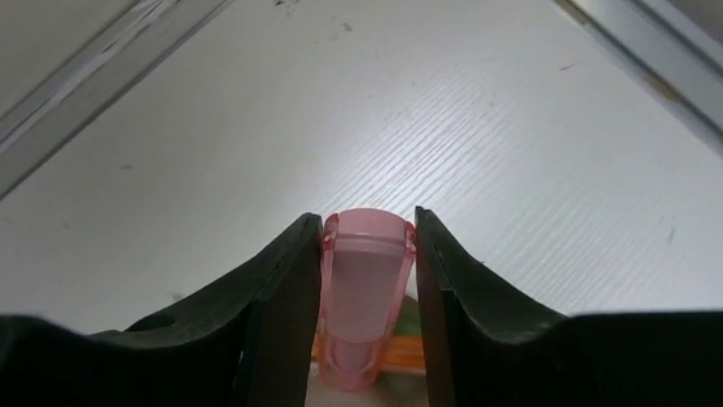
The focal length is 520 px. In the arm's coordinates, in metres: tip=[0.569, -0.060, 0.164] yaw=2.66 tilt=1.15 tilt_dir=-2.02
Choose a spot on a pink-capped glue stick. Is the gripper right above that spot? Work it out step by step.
Pink-capped glue stick: at (368, 242)
Going straight down, the gripper lands at: (368, 222)
Error right in the picture ≈ -0.001 m
Error up in the picture ≈ -0.005 m
Picture right, in the arm's axes = (cos(yaw), sin(yaw)) = (cos(2.66), sin(2.66)) = (-0.886, 0.463)
Picture up, in the arm's axes = (-sin(yaw), cos(yaw)) = (-0.463, -0.886)
Move = error right × picture right + error up × picture up = -0.001 × (-0.886, 0.463) + (-0.005) × (-0.463, -0.886) = (0.003, 0.004) m
Goal = tip + move = (0.569, -0.060) + (0.003, 0.004) = (0.572, -0.056) m
Length of the move = √(0.003² + 0.004²) = 0.005 m
Lined up (within 0.02 m)? 0.005 < 0.02, so yes
